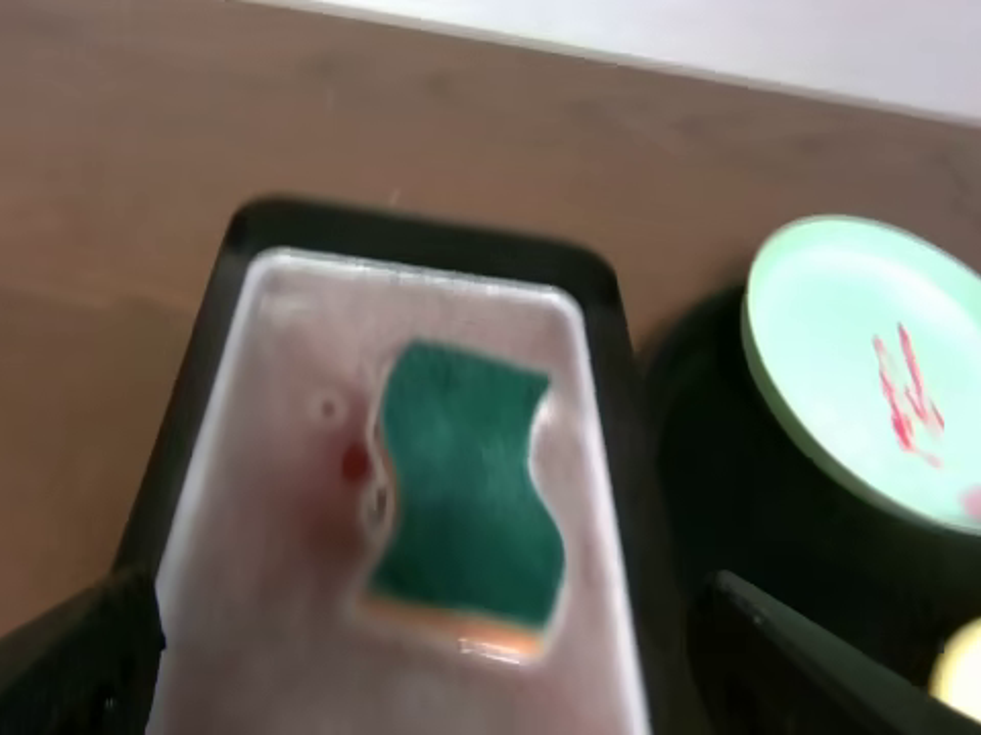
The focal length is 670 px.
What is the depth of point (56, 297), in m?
0.304
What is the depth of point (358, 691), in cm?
21.8
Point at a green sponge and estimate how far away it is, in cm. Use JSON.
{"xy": [473, 562], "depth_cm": 24.9}
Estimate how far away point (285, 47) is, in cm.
47.6
